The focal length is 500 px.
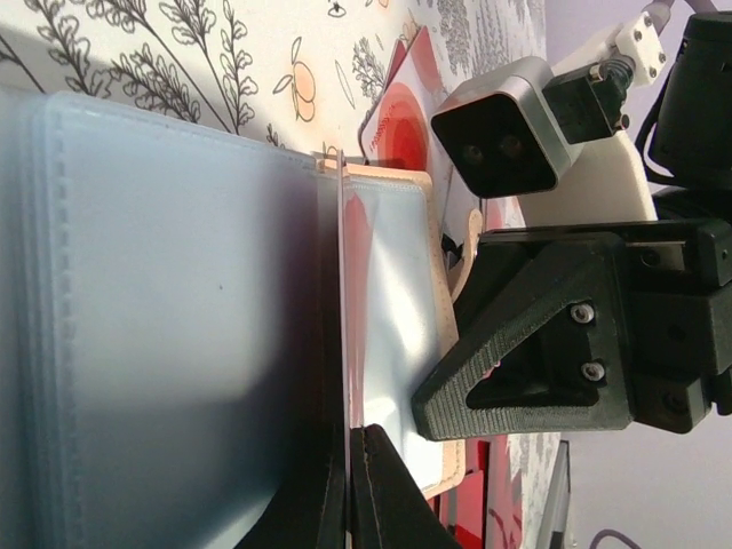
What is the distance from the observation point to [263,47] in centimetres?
10.0

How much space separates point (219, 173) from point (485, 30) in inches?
10.73

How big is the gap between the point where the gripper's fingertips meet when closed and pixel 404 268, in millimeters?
65

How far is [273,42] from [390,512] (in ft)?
0.30

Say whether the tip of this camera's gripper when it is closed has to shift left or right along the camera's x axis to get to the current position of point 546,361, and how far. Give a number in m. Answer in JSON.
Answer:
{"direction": "right", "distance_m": 0.069}

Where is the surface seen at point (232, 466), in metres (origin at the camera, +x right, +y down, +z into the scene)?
(-0.023, 0.032, 0.082)

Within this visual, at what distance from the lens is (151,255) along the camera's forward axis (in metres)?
0.07

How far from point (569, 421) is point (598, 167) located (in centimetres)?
9.1

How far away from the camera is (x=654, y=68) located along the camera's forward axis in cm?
17.2

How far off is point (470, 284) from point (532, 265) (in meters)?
0.02

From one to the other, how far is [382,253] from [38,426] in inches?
3.79

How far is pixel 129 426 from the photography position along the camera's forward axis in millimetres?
64

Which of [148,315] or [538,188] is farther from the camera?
[538,188]

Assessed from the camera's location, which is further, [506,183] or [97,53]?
[506,183]

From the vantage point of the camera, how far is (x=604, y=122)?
162 mm

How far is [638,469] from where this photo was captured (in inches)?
27.72

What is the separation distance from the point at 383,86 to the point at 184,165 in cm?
9.9

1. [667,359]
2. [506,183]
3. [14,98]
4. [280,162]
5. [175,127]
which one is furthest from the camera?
[506,183]

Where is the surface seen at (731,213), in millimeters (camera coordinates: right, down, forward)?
(152, -25, 212)

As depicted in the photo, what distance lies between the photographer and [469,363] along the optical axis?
15.3cm

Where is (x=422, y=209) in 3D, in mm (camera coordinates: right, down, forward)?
(17, -20, 156)

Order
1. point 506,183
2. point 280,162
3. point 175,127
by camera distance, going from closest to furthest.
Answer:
point 175,127 → point 280,162 → point 506,183

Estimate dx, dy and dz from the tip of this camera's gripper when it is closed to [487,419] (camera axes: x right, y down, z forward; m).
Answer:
(0.042, 0.012, 0.064)

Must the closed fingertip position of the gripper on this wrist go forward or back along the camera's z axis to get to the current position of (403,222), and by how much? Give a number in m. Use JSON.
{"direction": "forward", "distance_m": 0.051}

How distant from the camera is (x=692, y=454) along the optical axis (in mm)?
673

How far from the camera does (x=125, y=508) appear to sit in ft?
0.21

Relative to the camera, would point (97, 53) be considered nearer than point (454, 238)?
Yes
